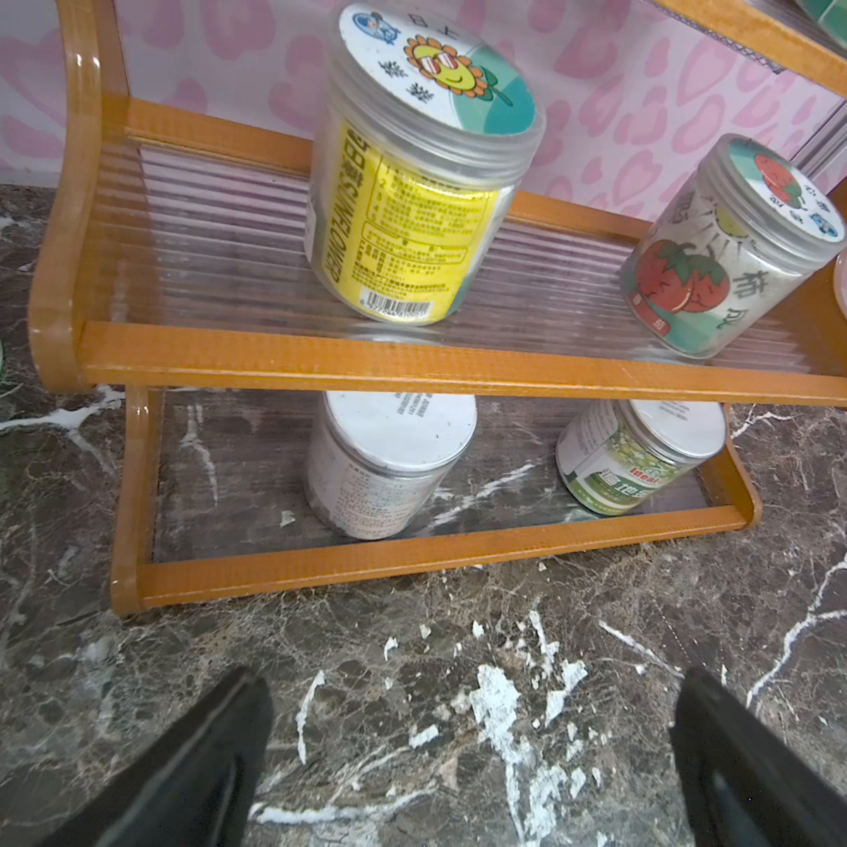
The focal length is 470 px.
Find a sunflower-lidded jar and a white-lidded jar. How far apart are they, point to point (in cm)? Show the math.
Sunflower-lidded jar: pixel (429, 133), depth ~ 15.3 cm
White-lidded jar: pixel (387, 442), depth ~ 23.1 cm
Difference across the image ~ 10.0 cm
Depth difference = 23.1 - 15.3 = 7.8 cm
Distance = sqrt(difference across the image**2 + depth difference**2) = sqrt(10.0**2 + 7.8**2) = 12.7 cm
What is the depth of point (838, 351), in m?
0.366
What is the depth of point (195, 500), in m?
0.294
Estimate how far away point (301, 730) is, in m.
0.260
